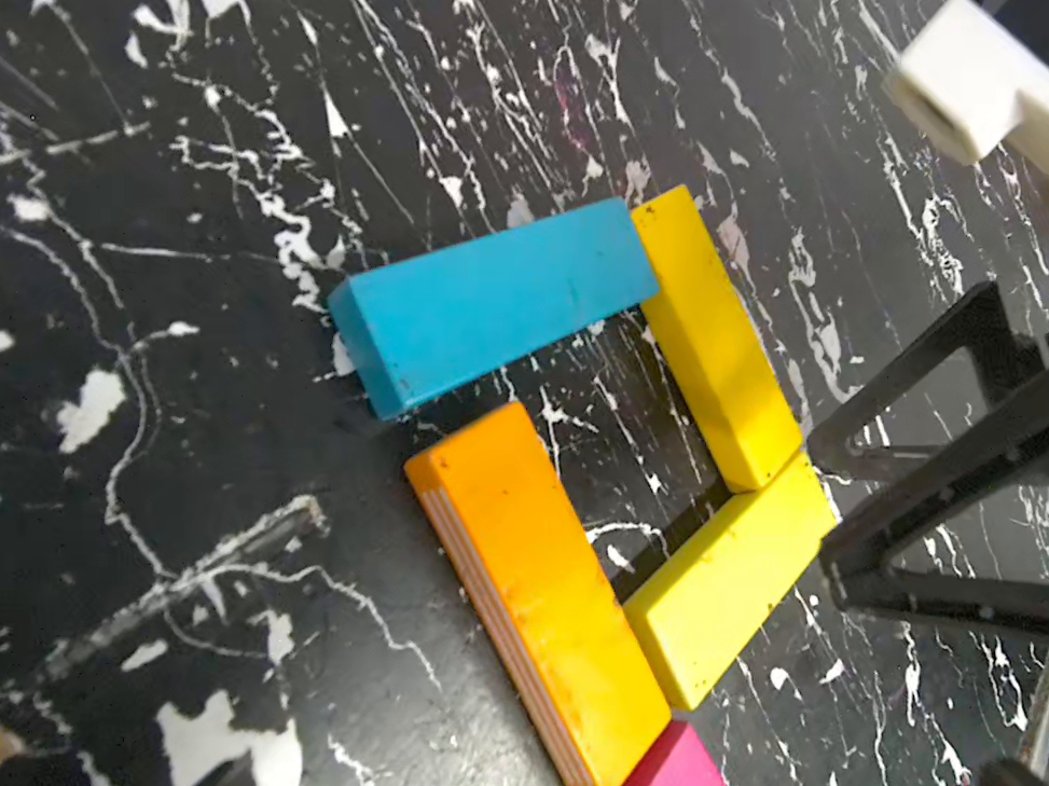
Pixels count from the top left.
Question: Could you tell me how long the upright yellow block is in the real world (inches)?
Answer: 3.4 inches

